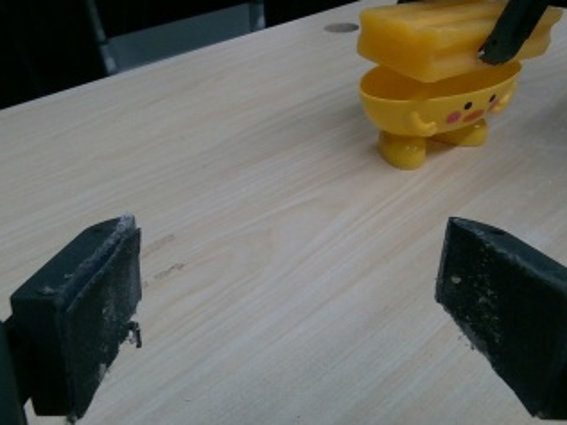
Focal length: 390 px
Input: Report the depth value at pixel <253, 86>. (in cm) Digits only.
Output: 42.1
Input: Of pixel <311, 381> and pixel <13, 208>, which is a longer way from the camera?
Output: pixel <13, 208>
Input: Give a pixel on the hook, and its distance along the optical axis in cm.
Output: no hook visible
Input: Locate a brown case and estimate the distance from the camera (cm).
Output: not in the image
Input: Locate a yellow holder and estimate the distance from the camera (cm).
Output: <438, 99>, 26.4 centimetres
